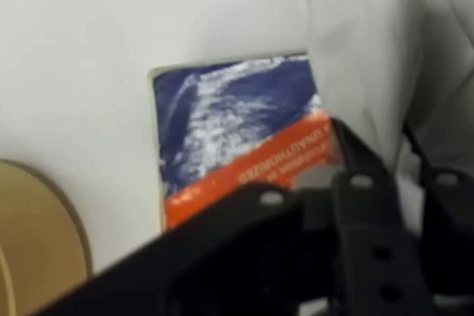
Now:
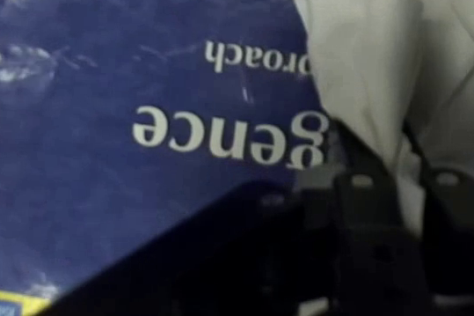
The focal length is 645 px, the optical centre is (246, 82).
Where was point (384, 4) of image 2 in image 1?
moved
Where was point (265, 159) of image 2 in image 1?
out of view
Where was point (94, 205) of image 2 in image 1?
out of view
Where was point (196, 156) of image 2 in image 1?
out of view
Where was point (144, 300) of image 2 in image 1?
on the gripper
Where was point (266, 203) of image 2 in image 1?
on the gripper
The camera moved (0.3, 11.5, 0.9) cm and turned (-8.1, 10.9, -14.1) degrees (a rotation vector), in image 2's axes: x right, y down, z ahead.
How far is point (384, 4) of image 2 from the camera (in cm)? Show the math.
Same point in image 1: it moved, so can't triangulate
Estimated depth ≈ 14.9 cm
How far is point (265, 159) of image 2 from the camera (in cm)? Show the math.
Same point in image 1: out of view, so can't triangulate
Estimated depth ≈ 17.9 cm
